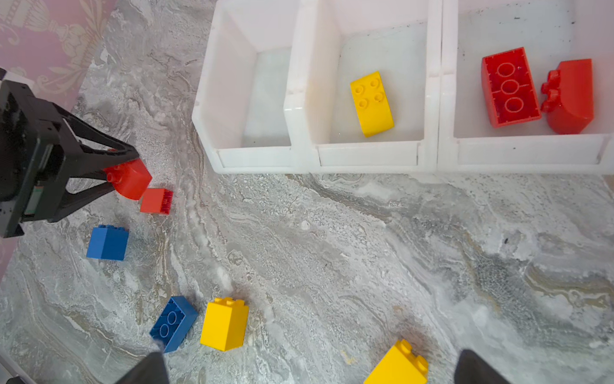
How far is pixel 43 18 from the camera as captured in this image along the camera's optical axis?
56.6 cm

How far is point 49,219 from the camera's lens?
255 mm

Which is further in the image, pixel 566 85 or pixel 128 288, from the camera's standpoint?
pixel 128 288

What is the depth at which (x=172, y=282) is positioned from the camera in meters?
0.370

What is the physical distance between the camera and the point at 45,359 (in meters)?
0.425

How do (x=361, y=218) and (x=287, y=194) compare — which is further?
(x=287, y=194)

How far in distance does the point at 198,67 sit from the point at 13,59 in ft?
1.237

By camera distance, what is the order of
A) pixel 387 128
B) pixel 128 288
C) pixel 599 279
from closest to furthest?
pixel 599 279 → pixel 387 128 → pixel 128 288

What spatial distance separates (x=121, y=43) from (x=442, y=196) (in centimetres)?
60.9

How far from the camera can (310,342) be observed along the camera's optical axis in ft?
0.938

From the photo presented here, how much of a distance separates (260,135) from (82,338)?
366 mm

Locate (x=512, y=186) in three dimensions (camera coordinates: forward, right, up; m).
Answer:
(0.253, 0.178, 0.004)

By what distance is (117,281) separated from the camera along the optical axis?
408 mm

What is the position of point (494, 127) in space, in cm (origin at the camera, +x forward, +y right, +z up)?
(25.4, 16.2, 5.2)

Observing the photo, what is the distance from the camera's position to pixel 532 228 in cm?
24.0

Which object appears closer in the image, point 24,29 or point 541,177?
point 541,177

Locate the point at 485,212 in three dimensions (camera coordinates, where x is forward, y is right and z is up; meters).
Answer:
(0.257, 0.156, -0.017)

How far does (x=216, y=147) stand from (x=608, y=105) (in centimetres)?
33.9

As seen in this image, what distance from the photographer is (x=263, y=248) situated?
0.333 metres

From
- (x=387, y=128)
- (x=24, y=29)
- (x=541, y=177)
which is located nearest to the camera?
(x=541, y=177)

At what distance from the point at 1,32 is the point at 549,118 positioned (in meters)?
0.810

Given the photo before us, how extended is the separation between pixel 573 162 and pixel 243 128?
331 mm

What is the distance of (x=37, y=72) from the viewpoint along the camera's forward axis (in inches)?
22.49
